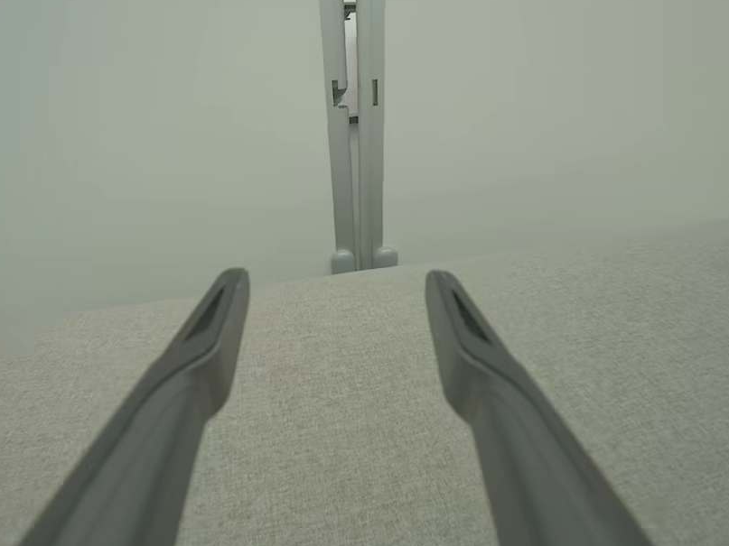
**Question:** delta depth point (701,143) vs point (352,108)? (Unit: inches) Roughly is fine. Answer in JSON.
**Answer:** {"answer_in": 7}

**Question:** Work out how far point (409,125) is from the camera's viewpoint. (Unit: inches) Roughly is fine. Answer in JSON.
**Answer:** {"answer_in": 26}

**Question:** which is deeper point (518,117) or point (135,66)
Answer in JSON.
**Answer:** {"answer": "point (518,117)"}

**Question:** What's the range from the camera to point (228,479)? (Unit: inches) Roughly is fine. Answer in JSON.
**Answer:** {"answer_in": 8}

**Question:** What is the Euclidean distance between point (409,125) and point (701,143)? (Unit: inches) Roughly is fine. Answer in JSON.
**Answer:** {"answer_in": 21}

